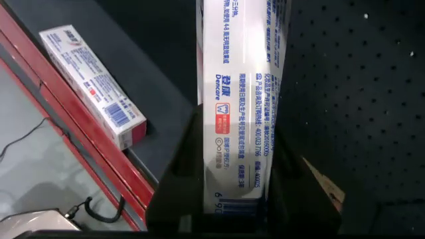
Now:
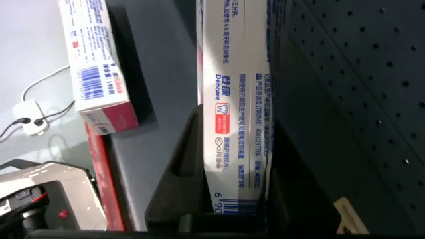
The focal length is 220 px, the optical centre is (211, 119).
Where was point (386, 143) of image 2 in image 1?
[294, 101]
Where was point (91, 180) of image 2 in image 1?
[66, 216]
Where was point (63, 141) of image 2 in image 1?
[9, 193]
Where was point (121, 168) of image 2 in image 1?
[146, 167]
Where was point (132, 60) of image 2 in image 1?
hidden
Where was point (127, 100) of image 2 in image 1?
[145, 119]
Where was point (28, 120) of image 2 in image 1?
out of view
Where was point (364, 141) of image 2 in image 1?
[284, 104]
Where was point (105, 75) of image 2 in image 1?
[124, 107]
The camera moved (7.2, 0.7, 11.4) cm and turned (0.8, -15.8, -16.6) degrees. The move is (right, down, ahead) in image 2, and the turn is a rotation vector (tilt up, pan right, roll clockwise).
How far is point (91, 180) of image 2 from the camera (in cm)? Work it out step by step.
In image 1: (66, 216)
Lens distortion: small
Corrected for the turn = (66, 216) rotated by (-0.8, 15.8, 16.6) degrees = (122, 175)
Parallax in x = 122 - 91 = 31 px
Pixels from centre = 122 - 211 = -89 px
Depth = (focal length * move right - pixels from centre * move ahead) / parallax = (220 * 7.2 - (-89) * 11.4) / 31 = (1584 - (-1014.6)) / 31 = 2598.6 / 31 = 83.8 cm
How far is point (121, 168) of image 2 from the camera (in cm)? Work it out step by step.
In image 1: (146, 167)
Lens distortion: small
Corrected for the turn = (146, 167) rotated by (-0.8, 15.8, 16.6) degrees = (197, 157)
Parallax in x = 197 - 121 = 76 px
Pixels from centre = 197 - 211 = -14 px
Depth = (focal length * move right - pixels from centre * move ahead) / parallax = (220 * 7.2 - (-14) * 11.4) / 76 = (1584 - (-159.6)) / 76 = 1743.6 / 76 = 22.9 cm
